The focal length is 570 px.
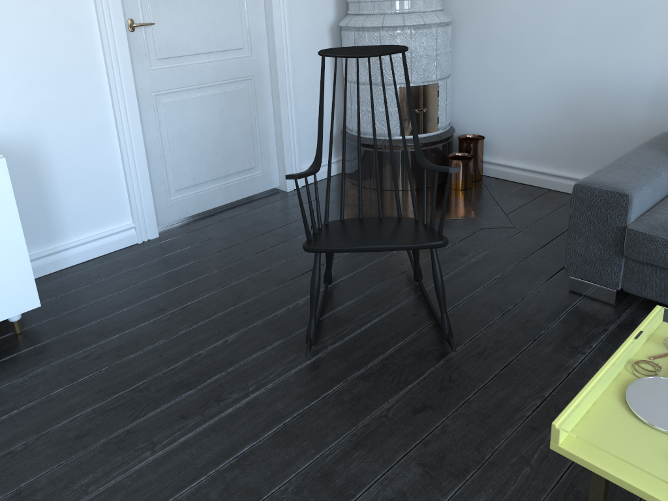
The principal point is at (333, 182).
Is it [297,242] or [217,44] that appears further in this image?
[217,44]

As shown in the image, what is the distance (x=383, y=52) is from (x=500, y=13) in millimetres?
1378

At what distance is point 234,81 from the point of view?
3418mm

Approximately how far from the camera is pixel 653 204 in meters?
2.31

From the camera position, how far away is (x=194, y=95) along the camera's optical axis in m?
3.26

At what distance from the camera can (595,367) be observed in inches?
75.7

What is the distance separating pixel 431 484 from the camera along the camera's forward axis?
1.51 meters

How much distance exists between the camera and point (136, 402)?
188 cm

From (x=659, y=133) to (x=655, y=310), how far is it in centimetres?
187

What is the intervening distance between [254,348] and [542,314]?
44.0 inches

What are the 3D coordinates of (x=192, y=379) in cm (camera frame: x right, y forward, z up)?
(-49, 198, -68)

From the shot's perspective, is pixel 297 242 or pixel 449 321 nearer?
pixel 449 321

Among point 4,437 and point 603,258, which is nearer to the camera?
point 4,437

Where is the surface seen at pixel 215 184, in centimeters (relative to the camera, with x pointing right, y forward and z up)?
(-72, 347, -2)

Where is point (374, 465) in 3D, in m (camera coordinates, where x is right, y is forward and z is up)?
(0.11, 1.58, -0.78)

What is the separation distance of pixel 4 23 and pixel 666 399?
11006 mm

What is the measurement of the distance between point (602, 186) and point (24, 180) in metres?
2.50

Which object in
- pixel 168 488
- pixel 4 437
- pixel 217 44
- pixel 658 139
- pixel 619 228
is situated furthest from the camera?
pixel 217 44

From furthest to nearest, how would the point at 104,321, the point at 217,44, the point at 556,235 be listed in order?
the point at 217,44 > the point at 556,235 > the point at 104,321

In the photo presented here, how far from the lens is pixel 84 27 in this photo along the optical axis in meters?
2.71

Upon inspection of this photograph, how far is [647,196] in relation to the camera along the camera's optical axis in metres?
2.23

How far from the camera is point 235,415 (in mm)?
1793

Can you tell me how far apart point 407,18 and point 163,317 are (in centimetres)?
215
